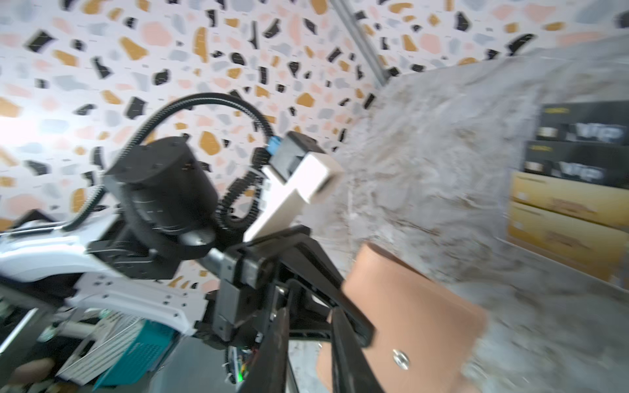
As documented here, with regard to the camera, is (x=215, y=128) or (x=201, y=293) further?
(x=215, y=128)

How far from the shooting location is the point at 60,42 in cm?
48.1

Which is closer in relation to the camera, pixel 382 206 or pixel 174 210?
pixel 174 210

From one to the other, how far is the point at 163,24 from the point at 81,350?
3.270ft

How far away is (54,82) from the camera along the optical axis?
49.5 cm

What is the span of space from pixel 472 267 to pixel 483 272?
0.040 feet

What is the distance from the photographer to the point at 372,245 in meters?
0.145

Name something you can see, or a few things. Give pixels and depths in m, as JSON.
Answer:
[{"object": "salmon-pink card holder", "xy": [418, 316], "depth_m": 0.123}, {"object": "marble tabletop", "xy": [425, 170], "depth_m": 0.428}]

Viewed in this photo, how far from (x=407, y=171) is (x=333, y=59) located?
0.448m

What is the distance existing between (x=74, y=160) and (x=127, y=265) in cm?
55.3

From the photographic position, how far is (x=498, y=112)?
38.9cm

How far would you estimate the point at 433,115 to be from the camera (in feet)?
1.623

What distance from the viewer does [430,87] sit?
0.556 metres

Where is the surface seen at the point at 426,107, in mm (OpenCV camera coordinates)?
(279, -197, 529)

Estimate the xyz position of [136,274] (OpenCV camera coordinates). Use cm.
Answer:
(-16.4, 7.0, 20.9)

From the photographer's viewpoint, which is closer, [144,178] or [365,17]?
[144,178]

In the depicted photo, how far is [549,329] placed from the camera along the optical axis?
0.719 feet

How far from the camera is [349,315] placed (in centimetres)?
14.0
